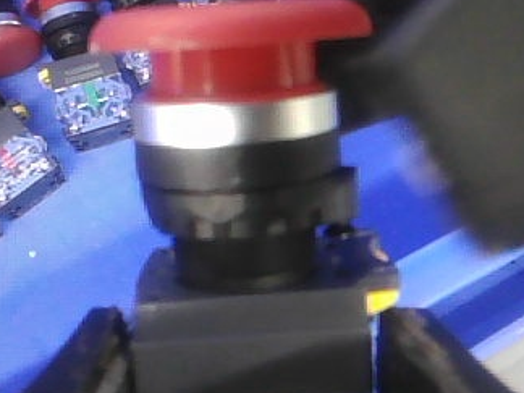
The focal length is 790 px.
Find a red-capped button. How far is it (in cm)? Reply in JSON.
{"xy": [245, 49], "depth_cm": 9.3}
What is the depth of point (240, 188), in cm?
9.6
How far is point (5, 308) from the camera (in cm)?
36.7
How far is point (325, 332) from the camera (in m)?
0.10
